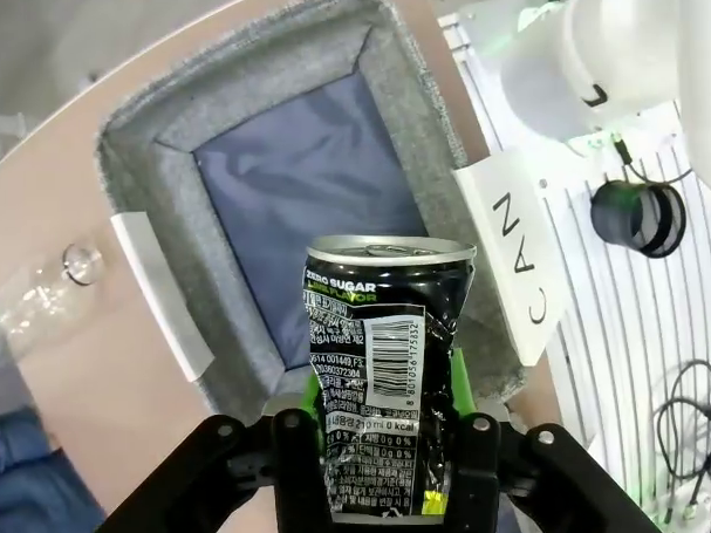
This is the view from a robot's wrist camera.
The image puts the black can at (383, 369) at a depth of 12 cm.
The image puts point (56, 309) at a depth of 35 cm.
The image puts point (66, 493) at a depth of 39 cm.
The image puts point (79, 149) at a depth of 32 cm.
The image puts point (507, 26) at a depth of 38 cm.
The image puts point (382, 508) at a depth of 12 cm.
